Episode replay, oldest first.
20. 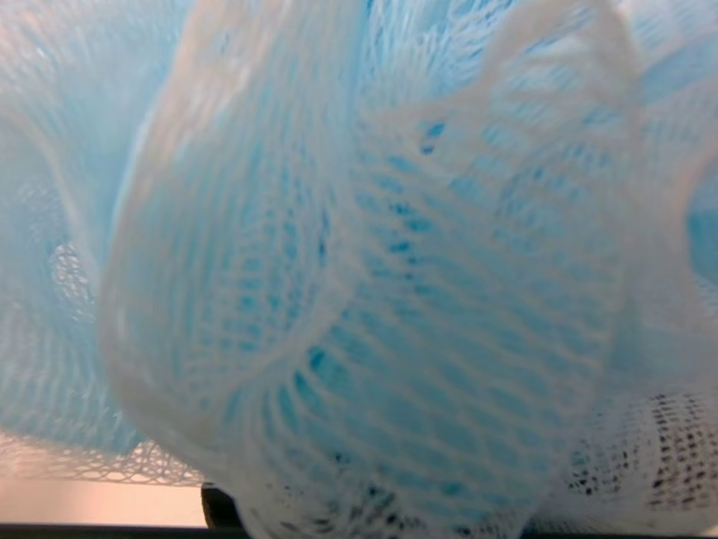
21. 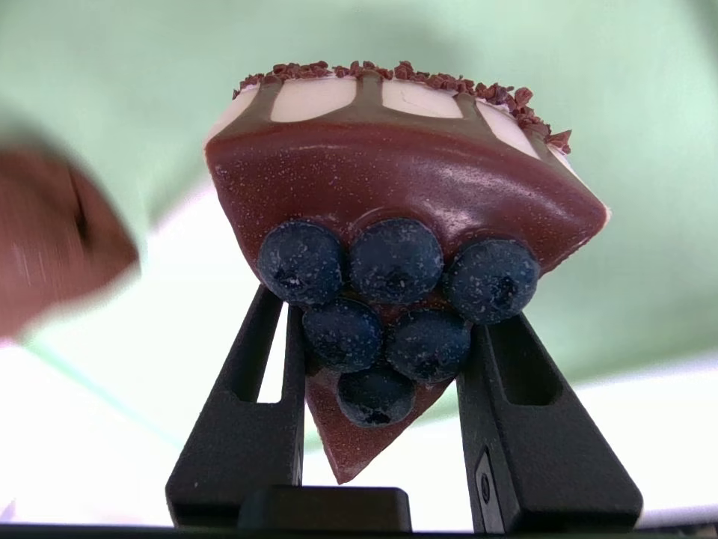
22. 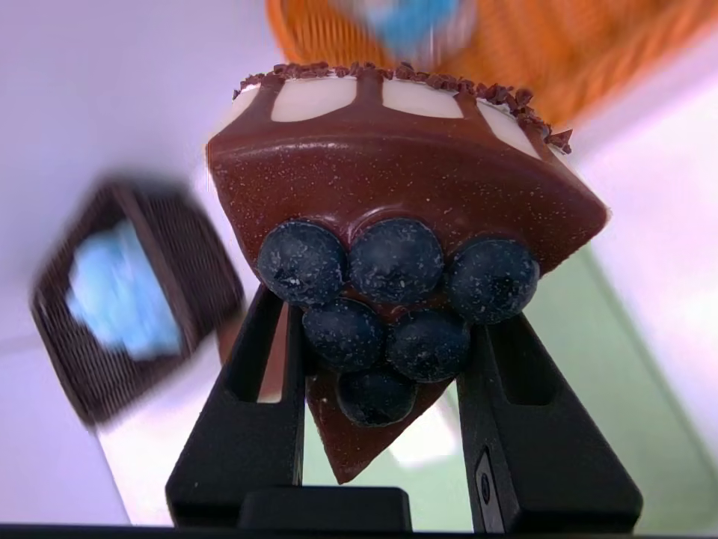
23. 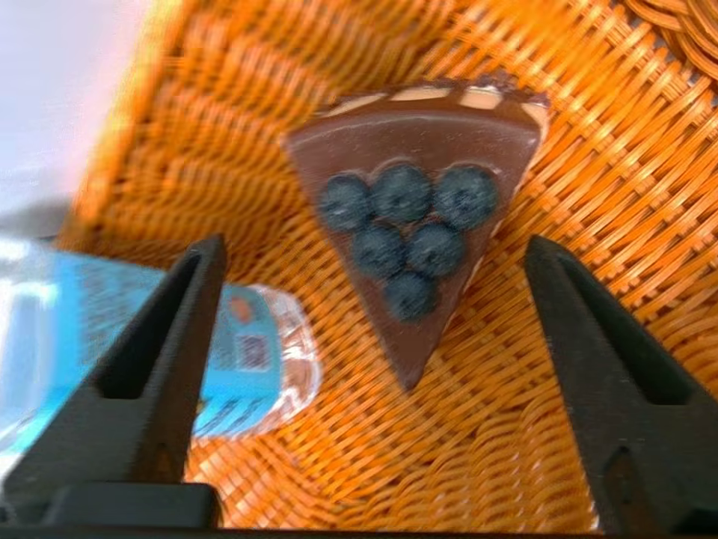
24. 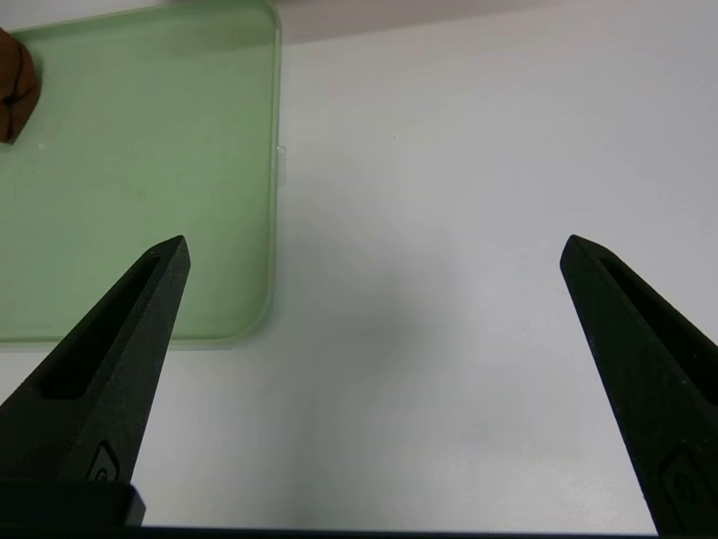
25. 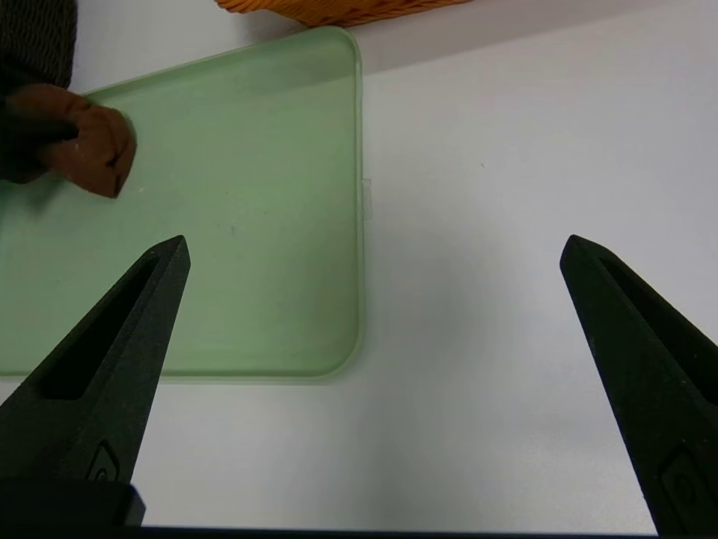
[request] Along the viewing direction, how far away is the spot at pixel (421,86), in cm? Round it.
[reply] about 35 cm
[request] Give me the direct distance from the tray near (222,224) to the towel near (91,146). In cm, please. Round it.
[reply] about 13 cm
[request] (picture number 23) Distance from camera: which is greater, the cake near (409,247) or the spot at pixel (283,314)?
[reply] the spot at pixel (283,314)
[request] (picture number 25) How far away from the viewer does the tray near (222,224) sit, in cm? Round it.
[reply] about 38 cm
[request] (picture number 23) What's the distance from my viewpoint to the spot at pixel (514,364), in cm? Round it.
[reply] about 19 cm
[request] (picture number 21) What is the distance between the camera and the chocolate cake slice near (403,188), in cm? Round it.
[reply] about 8 cm
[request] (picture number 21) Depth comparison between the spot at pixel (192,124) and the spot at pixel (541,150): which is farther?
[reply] the spot at pixel (192,124)
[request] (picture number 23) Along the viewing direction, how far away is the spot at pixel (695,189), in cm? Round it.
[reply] about 15 cm
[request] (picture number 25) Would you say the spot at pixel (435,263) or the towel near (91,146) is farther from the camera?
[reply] the towel near (91,146)
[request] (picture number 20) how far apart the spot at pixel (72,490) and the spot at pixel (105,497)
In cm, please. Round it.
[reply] about 4 cm
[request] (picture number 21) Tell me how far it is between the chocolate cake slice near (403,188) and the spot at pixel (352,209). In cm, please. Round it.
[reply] about 1 cm
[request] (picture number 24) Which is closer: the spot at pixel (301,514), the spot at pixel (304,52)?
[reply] the spot at pixel (301,514)
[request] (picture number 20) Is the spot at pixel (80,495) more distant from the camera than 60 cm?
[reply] no
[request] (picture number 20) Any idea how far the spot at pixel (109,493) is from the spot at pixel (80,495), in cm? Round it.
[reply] about 3 cm
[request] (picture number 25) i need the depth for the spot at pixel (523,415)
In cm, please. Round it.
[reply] about 28 cm
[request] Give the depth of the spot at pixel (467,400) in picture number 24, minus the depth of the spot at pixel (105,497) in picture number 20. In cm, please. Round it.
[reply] -8 cm
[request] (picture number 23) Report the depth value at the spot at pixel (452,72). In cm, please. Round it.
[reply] about 18 cm
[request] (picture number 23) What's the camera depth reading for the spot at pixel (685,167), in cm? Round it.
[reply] about 15 cm
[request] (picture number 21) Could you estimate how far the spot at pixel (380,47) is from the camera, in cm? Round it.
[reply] about 15 cm
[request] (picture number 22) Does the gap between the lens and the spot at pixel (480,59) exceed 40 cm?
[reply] no
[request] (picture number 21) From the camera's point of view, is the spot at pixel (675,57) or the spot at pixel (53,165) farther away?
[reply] the spot at pixel (53,165)
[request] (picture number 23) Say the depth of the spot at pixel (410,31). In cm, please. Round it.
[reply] about 18 cm
